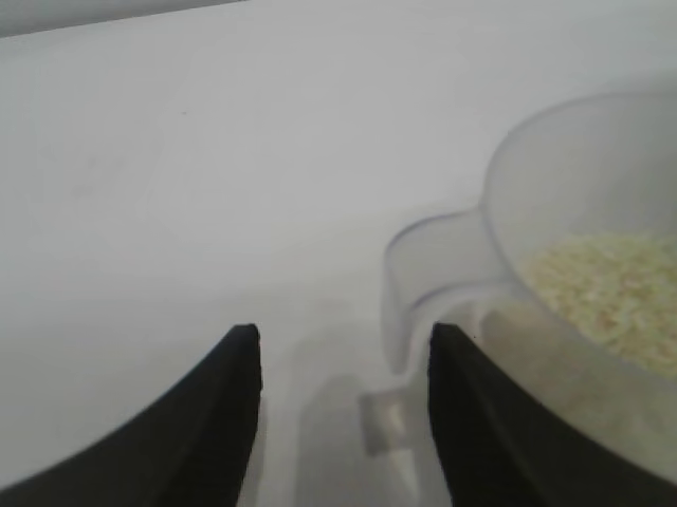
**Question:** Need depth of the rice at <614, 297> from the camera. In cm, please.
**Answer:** 13.1 centimetres.

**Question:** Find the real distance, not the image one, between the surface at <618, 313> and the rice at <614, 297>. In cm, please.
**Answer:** 0.4 centimetres.

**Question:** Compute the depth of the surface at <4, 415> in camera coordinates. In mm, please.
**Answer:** 155 millimetres.

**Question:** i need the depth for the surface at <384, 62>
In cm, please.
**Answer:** 27.6 centimetres.

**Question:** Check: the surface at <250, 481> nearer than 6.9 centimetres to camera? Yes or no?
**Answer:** No.

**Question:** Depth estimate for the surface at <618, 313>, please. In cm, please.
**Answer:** 12.9 centimetres.

